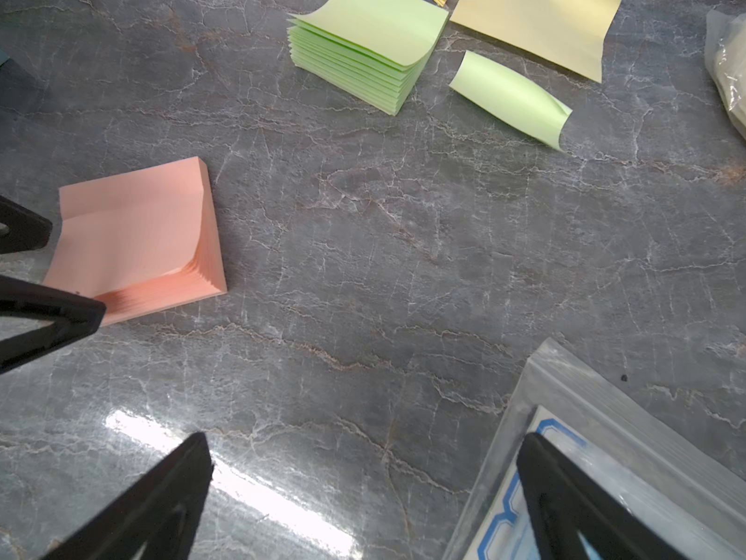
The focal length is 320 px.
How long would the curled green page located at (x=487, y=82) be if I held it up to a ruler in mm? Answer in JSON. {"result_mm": 75}
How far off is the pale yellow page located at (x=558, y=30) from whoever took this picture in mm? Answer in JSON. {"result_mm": 222}
